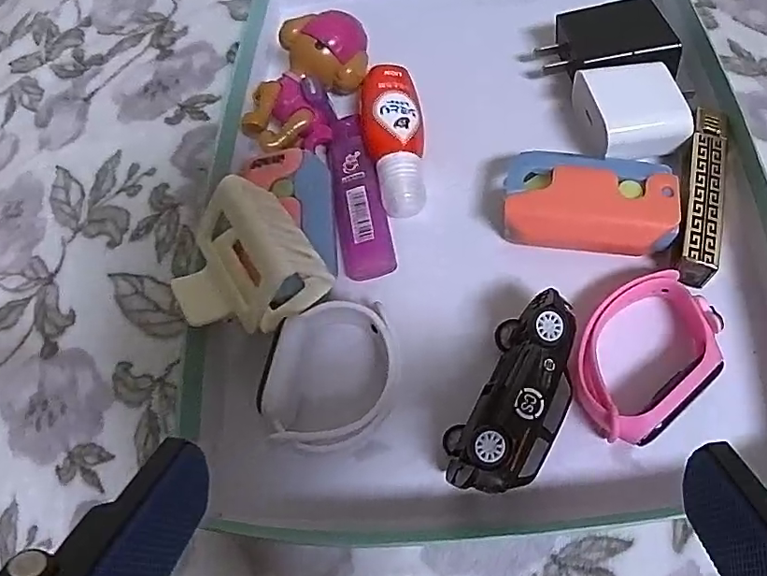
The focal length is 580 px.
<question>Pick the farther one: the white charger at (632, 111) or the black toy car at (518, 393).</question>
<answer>The more distant is the white charger.</answer>
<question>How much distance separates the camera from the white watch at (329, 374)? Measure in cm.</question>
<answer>Around 21.8cm.</answer>
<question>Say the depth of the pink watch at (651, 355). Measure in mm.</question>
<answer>Roughly 207mm from the viewpoint.</answer>
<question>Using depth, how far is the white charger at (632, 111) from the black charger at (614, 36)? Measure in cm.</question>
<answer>Roughly 4.7cm.</answer>
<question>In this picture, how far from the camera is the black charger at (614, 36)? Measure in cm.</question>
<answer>Approximately 24.2cm.</answer>
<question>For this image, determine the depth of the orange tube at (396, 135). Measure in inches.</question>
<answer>Approximately 9.3in.</answer>
